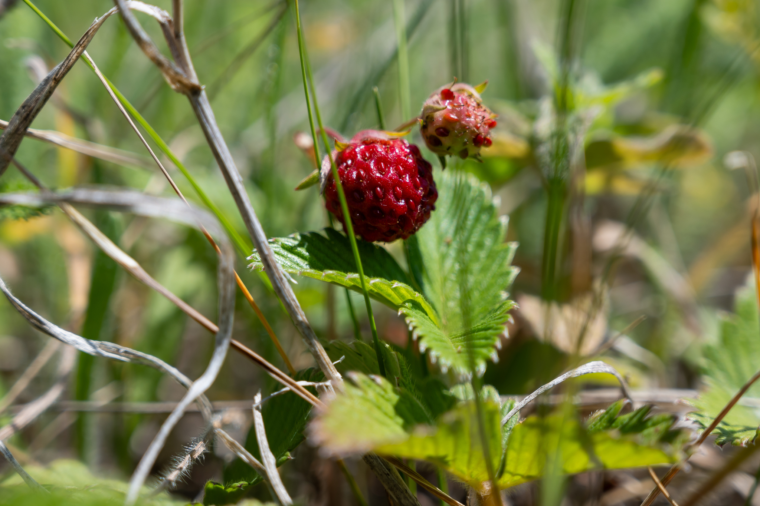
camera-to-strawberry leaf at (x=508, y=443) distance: 6.7 cm
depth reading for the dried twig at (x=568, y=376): 7.4 cm
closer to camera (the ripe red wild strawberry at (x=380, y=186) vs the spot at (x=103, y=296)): the ripe red wild strawberry at (x=380, y=186)
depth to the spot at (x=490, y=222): 8.7 cm
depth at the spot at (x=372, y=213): 7.7 cm
